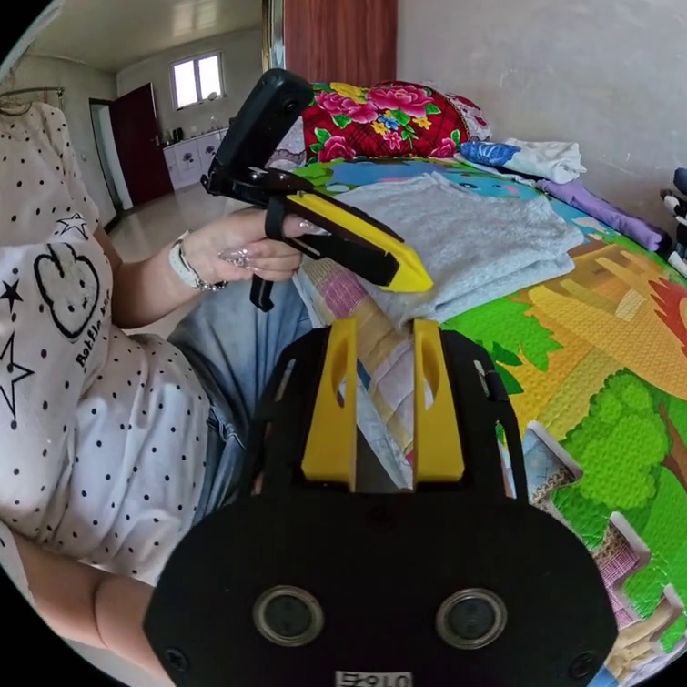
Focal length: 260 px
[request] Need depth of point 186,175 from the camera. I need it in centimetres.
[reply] Maybe 352.7 centimetres.
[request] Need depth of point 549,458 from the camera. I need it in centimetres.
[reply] Maybe 15.9 centimetres.
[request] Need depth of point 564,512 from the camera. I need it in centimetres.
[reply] Maybe 11.3 centimetres.
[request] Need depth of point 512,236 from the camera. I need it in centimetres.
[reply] Maybe 28.1 centimetres.
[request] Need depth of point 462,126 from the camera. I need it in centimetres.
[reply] Maybe 93.2 centimetres.
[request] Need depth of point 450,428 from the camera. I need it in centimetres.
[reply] Maybe 6.8 centimetres.
